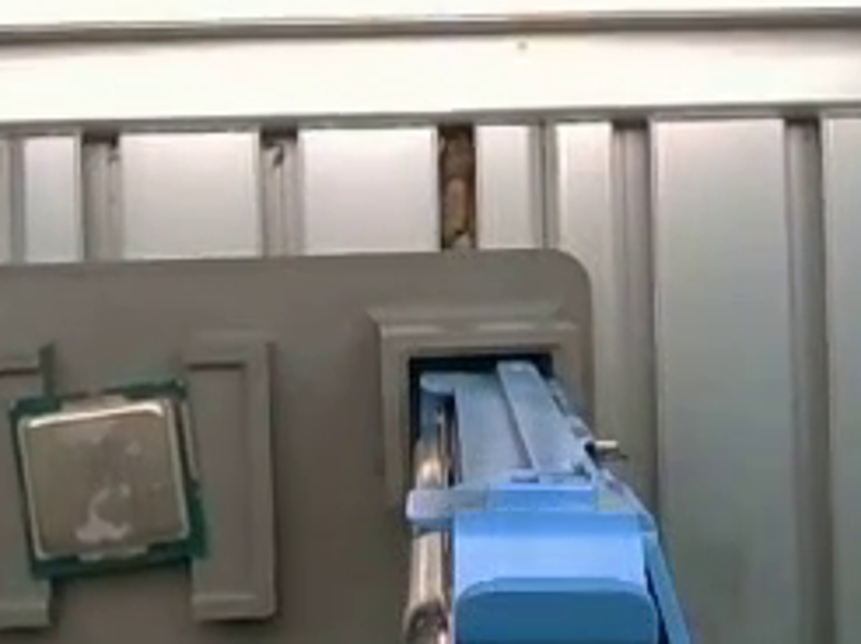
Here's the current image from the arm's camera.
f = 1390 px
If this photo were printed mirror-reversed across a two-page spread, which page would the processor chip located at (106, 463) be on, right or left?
right
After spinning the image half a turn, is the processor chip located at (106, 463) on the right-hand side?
yes
